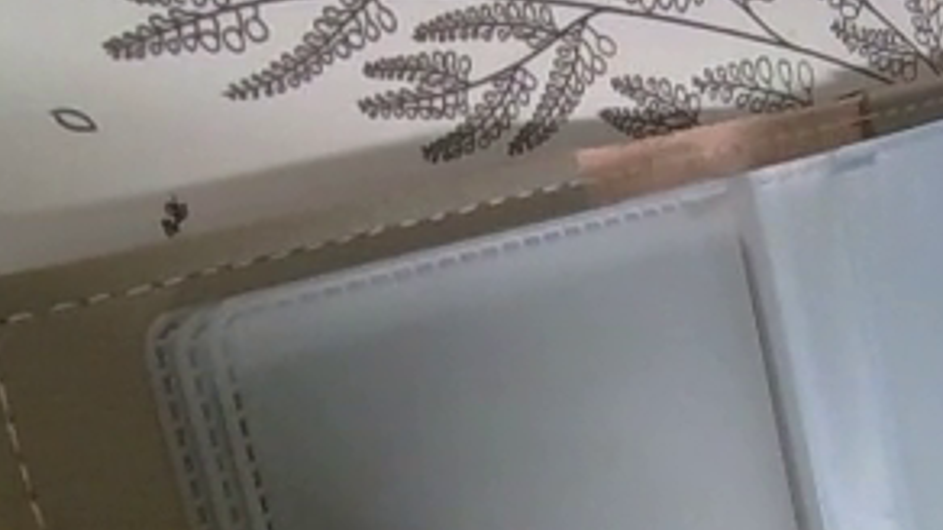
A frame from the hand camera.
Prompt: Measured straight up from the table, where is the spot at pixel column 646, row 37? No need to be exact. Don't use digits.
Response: Zero centimetres

